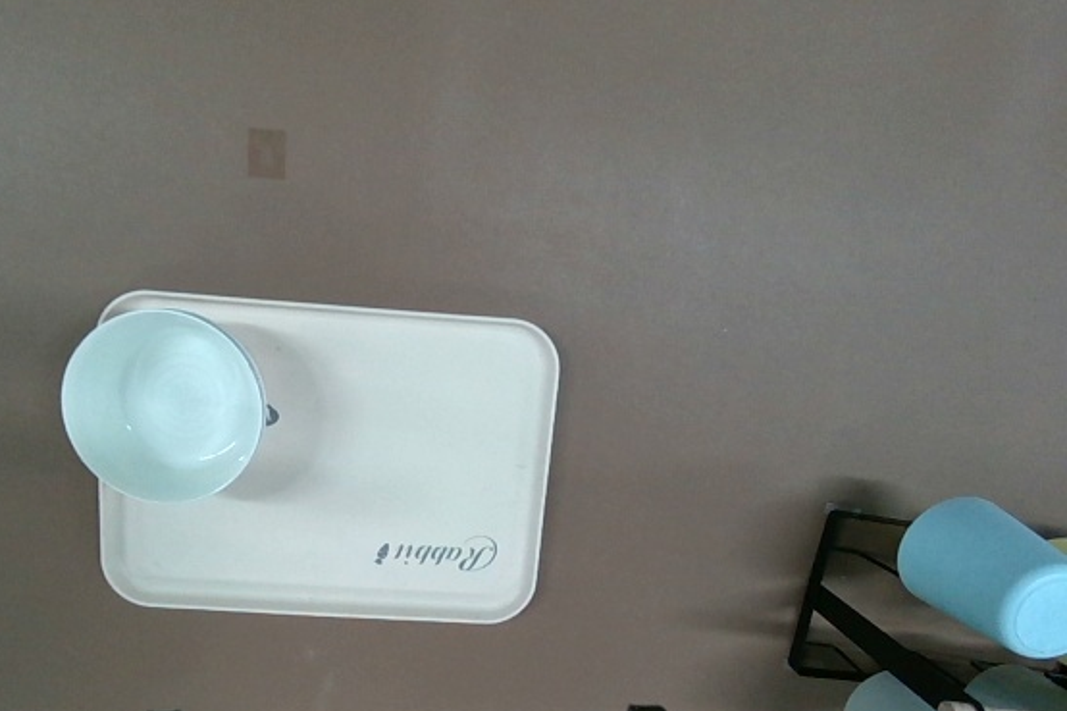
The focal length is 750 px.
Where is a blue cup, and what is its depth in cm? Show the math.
Location: (985, 571)
Opposite edges: (967, 625), (1024, 526)
Size in pixels = sqrt((1024 - 967)^2 + (625 - 526)^2) = 114 px
True size: about 6.6 cm
Distance = focal length * true size / size in pixels = 750 * 6.6 / 114 = 43.4 cm
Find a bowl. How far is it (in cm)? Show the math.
Location: (160, 403)
Opposite edges: (139, 310), (186, 499)
Size in pixels = sqrt((186 - 139)^2 + (499 - 310)^2) = 195 px
True size: about 11.9 cm
Distance = focal length * true size / size in pixels = 750 * 11.9 / 195 = 45.8 cm
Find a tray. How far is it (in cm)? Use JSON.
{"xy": [415, 511], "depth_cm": 53.1}
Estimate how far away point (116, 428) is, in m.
0.473
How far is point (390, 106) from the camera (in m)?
0.472
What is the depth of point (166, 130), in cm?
46.7
